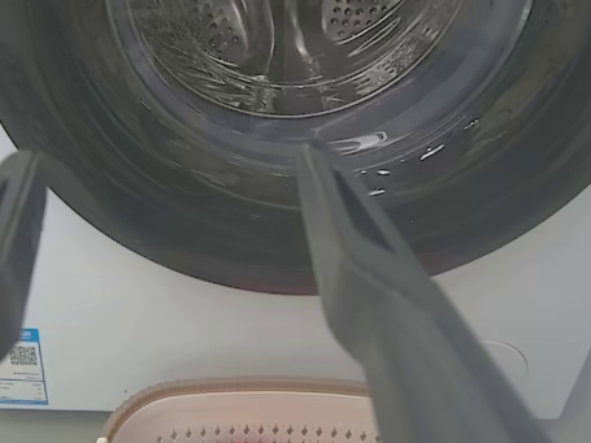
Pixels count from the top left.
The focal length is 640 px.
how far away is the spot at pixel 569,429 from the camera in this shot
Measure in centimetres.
77.4 centimetres from the camera.

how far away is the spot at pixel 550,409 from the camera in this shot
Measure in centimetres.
73.5 centimetres from the camera.

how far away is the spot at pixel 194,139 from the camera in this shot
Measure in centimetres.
50.4 centimetres from the camera.

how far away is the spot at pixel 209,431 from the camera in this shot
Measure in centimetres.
58.8 centimetres from the camera.

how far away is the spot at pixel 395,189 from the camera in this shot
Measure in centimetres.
51.5 centimetres from the camera.

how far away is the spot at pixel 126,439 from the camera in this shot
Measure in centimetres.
53.9 centimetres from the camera.

